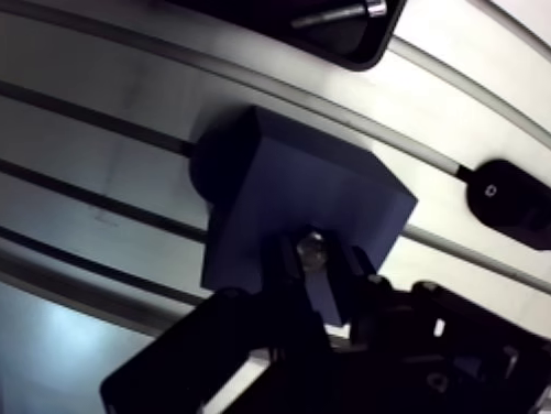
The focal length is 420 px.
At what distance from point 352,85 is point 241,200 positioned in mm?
101

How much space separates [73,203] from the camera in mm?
242

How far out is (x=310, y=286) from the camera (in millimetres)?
188

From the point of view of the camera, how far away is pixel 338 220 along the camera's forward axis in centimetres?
17.8

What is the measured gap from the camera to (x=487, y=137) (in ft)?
0.797

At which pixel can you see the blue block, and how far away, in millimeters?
[318,181], 170 millimeters

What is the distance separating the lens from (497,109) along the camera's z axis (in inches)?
9.53

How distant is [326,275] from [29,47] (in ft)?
0.661

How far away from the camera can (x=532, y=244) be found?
0.263 metres

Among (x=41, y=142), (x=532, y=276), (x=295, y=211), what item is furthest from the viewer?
(x=532, y=276)

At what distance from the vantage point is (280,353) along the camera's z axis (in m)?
0.101

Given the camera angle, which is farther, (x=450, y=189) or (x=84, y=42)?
(x=450, y=189)

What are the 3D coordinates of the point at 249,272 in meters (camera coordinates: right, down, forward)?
(-0.012, 0.029, 0.185)

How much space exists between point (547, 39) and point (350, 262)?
0.676 feet

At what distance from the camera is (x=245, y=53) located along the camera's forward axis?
212 mm

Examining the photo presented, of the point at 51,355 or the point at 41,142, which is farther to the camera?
the point at 51,355

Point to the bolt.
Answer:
[310, 251]

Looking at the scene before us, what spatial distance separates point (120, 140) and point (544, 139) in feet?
0.924

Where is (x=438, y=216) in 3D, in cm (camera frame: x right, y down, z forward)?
(10.8, 0.6, 26.4)
